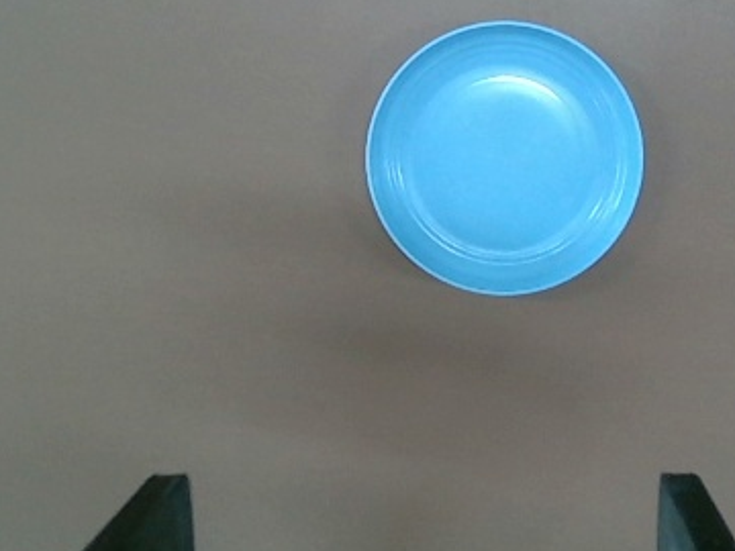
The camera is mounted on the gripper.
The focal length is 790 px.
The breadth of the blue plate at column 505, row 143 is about 19.7 centimetres.
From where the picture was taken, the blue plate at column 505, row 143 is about 58.0 centimetres away.
